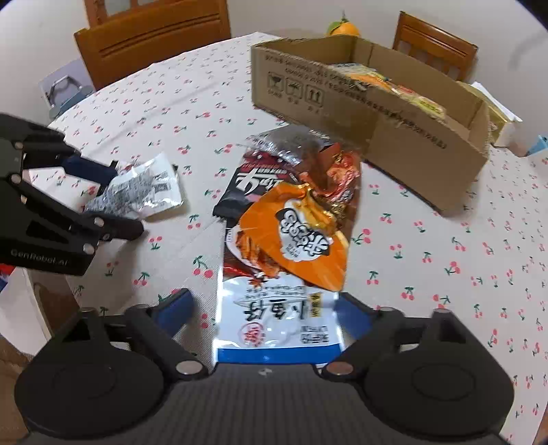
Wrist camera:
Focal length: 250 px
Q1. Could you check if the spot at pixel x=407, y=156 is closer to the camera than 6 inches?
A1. no

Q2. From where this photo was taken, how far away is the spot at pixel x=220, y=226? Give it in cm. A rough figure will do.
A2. 19 centimeters

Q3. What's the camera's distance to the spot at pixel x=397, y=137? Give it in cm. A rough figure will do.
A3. 18 centimeters

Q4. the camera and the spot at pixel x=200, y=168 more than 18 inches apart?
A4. no

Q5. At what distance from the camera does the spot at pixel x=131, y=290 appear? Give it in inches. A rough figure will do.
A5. 6 inches

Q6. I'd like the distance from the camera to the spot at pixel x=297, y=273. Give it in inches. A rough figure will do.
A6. 6 inches

